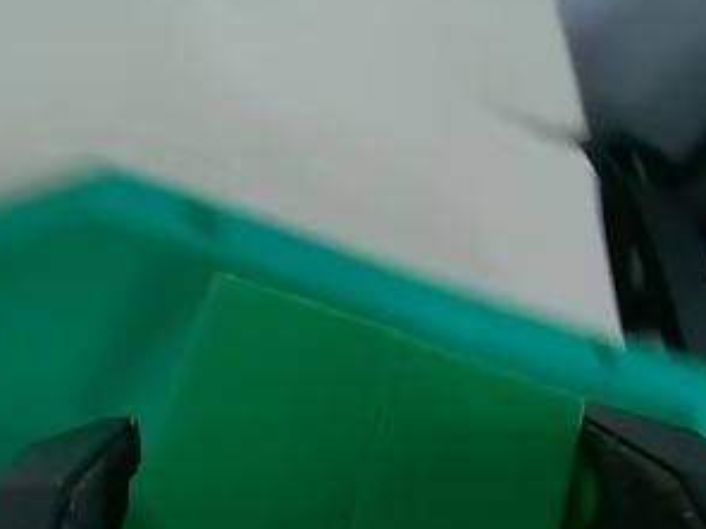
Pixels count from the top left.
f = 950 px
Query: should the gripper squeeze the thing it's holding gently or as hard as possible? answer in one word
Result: gently
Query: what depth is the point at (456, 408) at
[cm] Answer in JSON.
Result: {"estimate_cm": 9}
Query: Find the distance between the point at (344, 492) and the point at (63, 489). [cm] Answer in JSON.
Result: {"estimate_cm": 3}
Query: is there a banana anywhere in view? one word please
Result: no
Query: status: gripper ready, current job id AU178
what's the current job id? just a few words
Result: job id AU178
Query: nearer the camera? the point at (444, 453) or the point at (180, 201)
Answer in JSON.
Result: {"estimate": "point at (444, 453)"}
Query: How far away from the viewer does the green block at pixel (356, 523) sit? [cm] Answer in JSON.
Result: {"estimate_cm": 9}
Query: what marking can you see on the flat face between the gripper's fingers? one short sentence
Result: there's a faint line running down it.
